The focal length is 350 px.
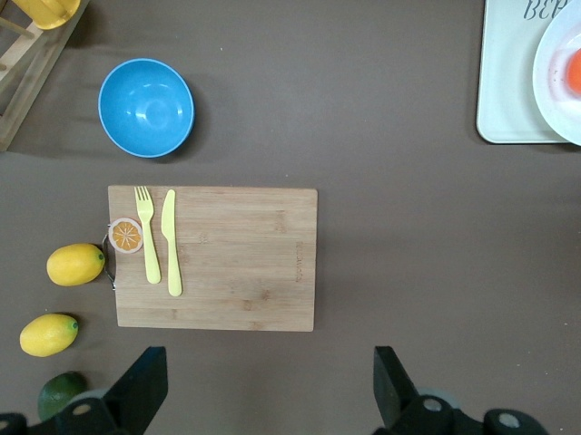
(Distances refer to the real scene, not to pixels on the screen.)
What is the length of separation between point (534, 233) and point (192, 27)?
24.63 inches

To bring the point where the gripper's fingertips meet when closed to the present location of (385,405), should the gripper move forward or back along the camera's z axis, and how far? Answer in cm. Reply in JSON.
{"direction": "back", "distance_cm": 3.4}

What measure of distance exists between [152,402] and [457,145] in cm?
55.0

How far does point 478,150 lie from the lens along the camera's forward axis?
54.7 centimetres

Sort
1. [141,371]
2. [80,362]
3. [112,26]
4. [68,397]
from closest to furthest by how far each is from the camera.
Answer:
[141,371]
[112,26]
[68,397]
[80,362]

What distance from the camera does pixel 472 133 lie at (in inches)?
21.40

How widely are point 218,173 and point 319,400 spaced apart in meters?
0.428

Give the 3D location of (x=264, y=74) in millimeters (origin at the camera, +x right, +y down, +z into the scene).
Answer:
(-44, -223, 532)

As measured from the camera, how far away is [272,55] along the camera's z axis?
52.8 centimetres

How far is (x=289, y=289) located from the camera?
573mm

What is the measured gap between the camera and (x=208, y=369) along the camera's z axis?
0.609 meters

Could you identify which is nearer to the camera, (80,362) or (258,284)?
(258,284)

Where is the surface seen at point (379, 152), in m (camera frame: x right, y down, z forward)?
(0.135, -0.107, 0.549)

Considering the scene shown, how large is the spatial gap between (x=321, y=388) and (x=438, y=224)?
34.5 cm

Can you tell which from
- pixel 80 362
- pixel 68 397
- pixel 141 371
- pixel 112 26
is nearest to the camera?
pixel 141 371

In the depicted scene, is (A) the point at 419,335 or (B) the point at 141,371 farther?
(A) the point at 419,335

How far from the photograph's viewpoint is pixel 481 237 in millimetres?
569

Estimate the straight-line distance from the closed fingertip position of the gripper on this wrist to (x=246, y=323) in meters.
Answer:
0.438

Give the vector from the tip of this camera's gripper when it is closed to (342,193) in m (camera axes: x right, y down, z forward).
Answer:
(0.089, -0.107, 0.396)

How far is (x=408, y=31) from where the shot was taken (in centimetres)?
52.1

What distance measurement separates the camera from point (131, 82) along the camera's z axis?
0.503 m

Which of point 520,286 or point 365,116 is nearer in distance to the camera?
point 365,116

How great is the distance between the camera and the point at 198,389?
0.615 m

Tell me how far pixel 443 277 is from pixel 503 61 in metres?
0.346

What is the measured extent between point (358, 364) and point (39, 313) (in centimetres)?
55.3

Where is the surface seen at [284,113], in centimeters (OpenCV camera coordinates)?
(-1.4, -16.6, 54.1)

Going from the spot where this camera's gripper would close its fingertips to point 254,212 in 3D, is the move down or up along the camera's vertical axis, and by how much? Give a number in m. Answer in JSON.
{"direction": "up", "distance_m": 0.076}
